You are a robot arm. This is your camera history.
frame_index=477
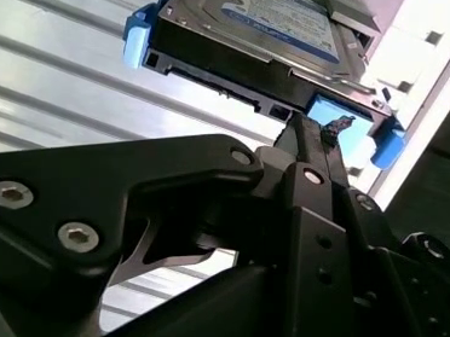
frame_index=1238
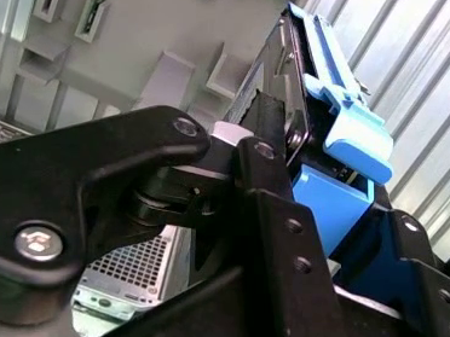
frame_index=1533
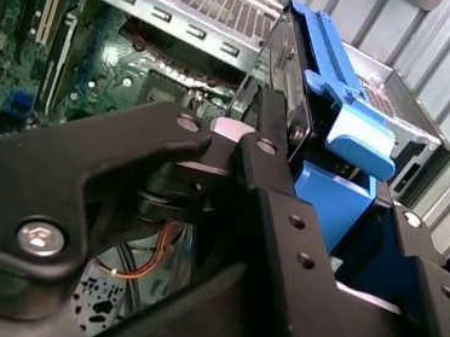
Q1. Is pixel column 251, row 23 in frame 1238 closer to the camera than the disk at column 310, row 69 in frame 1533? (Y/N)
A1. N

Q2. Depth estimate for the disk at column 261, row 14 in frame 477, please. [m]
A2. 0.234

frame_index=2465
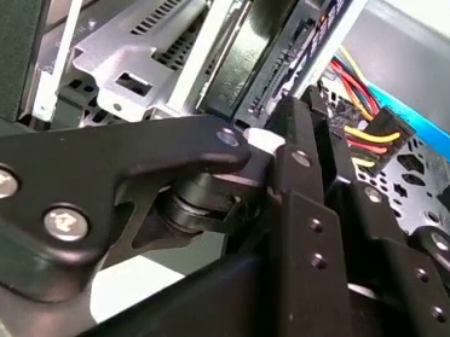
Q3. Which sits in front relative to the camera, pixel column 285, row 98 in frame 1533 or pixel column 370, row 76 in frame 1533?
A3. pixel column 285, row 98 in frame 1533

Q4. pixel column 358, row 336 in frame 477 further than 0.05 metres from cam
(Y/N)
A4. Y

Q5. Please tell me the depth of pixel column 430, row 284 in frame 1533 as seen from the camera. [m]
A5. 0.091

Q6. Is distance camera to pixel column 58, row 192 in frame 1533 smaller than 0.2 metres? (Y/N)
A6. Y

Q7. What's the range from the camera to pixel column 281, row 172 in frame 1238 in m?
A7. 0.107

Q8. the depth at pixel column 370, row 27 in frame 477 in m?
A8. 0.286

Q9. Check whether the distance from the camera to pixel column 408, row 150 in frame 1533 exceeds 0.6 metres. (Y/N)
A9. N

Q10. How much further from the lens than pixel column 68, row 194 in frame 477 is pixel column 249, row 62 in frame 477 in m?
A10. 0.103

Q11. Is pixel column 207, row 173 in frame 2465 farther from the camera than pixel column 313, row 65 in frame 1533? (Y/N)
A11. N

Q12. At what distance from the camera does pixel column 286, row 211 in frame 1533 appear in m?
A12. 0.091

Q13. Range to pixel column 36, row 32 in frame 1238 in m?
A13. 0.434

